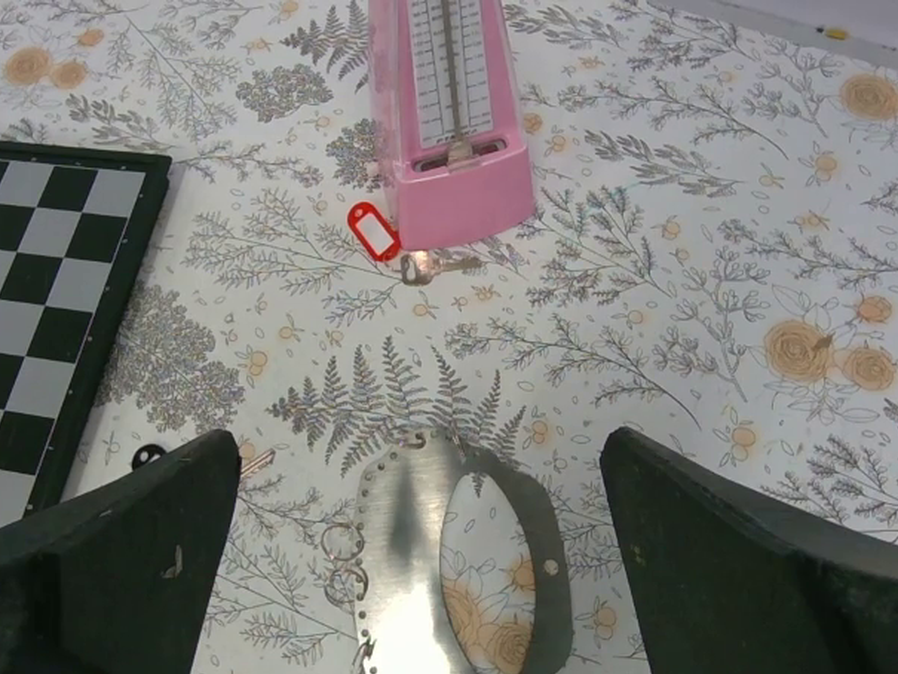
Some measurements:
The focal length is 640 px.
How far to the left or right of where the gripper is pointing is the red tag?
Answer: 31 mm to the left.
How far should the hand move laterally to line up with the pink metronome?
Answer: 19 mm to the right.
What's the approach-axis offset to the pink metronome from the fingertips?
Answer: 247 mm.
Is the gripper going to be short of the red tag even after moving 370 mm in the direction it points? (yes/no)
Answer: No.
find the forward offset of the thin metal key at x=423, y=263 from the fingertips along the gripper's pointing direction
Answer: 241 mm.
